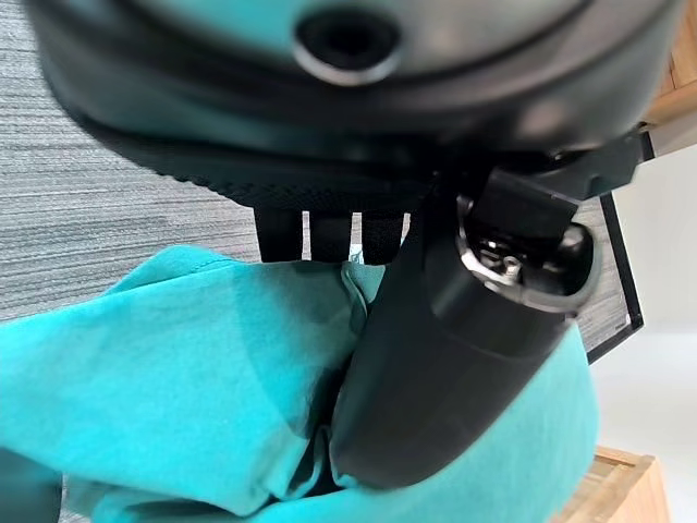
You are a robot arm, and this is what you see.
For this image, determine the depth of the point at (361, 319). Reply in plain English.
The depth is 4.2 in.
Is the point at (592, 343) or the point at (355, 400) the nearer one? Reply in plain English.
It's the point at (355, 400).
Depth estimate for the point at (622, 495), please. Reply in plain English.
Close to 14.5 in.
In terms of depth, which comes first from the camera: the point at (66, 465) or the point at (518, 252)? Reply in plain English.
The nearer one is the point at (518, 252).
So how far away from us is the point at (200, 28) in this picture? Reply in plain English.
I'd estimate 1.5 in.
How far apart are the point at (355, 400) and the point at (592, 343) in real space, point to point? Reply in plain English.
Around 49.0 in, point to point.
